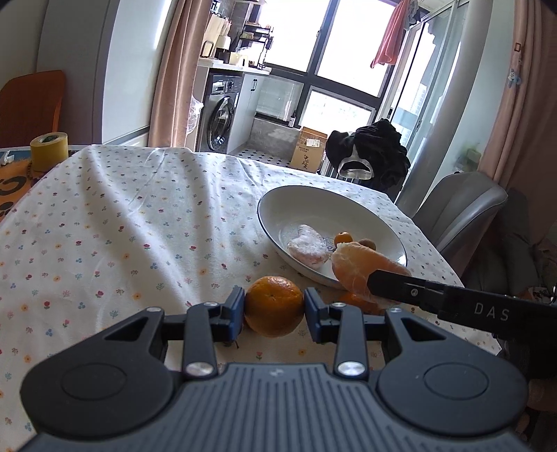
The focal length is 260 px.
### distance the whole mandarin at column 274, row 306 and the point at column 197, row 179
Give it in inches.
approx. 12.2 inches

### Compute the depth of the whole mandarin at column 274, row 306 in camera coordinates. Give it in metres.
approx. 0.131 metres

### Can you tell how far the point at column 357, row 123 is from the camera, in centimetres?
approx. 259.0 centimetres

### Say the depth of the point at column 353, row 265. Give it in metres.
approx. 0.195 metres

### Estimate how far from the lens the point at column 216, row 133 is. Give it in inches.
approx. 70.5 inches

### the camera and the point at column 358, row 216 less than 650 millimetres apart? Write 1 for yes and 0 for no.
1

